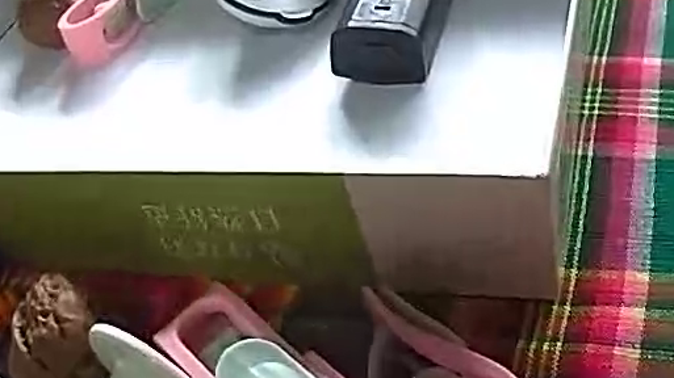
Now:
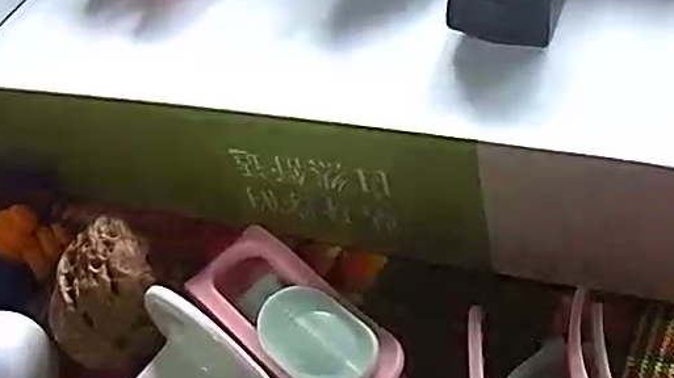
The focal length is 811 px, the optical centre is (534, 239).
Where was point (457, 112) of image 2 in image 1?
[348, 149]
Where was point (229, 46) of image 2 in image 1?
[144, 112]
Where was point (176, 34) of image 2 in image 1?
[97, 106]
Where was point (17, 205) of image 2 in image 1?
out of view
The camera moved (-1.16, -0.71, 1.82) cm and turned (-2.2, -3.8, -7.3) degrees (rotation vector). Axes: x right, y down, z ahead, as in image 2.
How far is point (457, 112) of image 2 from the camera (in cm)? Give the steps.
In image 1: (348, 149)
Lens distortion: small
With the camera's turn undone = (348, 149) rotated by (2.2, 3.8, 7.3) degrees = (418, 99)
Parallax in x = 418 − 457 = -39 px
Pixels from centre = 418 − 534 = -116 px
Depth = (focal length × move right − pixels from centre × move ahead) / parallax = (811 × (-1.16) − (-116) × 1.82) / (-39) = (-940.76 − (-211.12)) / (-39) = -729.64 / (-39) = 18.7 cm
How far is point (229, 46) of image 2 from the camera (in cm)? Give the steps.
In image 1: (144, 112)
Lens distortion: too large to triangulate
Depth by eye ≈ 21.2 cm
